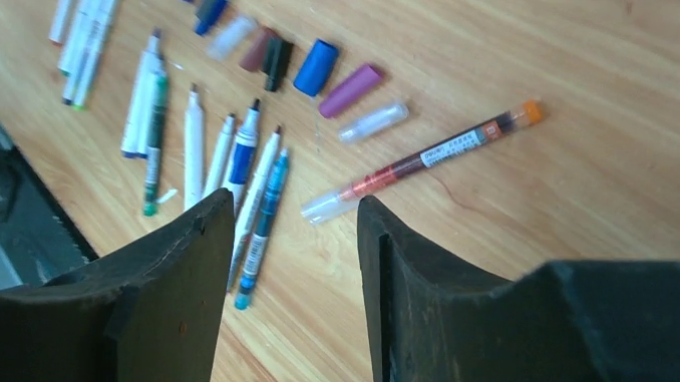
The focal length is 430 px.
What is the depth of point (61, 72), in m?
0.420
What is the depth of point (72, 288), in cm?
6.6
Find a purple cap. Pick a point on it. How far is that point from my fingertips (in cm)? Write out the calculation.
Where the fingertips would meet: at (294, 200), depth: about 14.9 cm
Purple cap: at (351, 90), depth: about 24.1 cm
Ahead = object depth - fingertip depth = 24.1 - 14.9 = 9.2 cm
Right of the fingertips: about 2.8 cm
Down from the fingertips: about -5.0 cm
Straight-line distance = sqrt(ahead^2 + right^2 + down^2) = sqrt(9.2^2 + 2.8^2 + (-5.0)^2) = 10.8 cm
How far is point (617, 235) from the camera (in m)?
0.183
